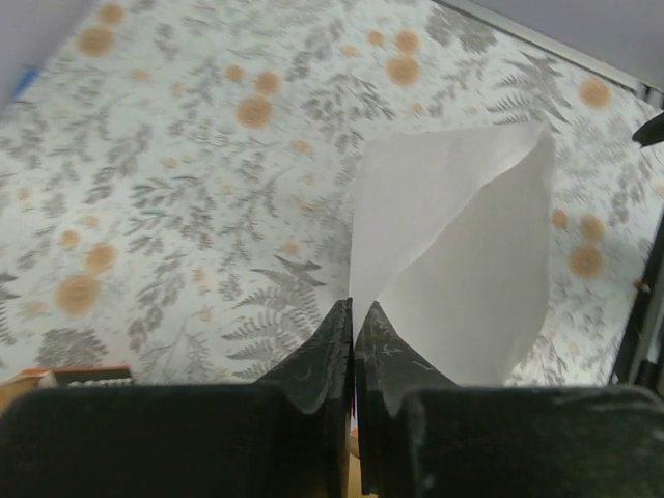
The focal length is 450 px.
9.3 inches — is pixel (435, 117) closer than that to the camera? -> no
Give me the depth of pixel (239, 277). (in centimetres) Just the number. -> 46.5
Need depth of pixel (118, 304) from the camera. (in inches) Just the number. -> 18.0
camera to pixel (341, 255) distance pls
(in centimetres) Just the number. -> 47.2
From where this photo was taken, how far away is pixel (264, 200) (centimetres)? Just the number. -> 48.7
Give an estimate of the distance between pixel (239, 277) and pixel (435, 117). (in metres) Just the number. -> 0.287
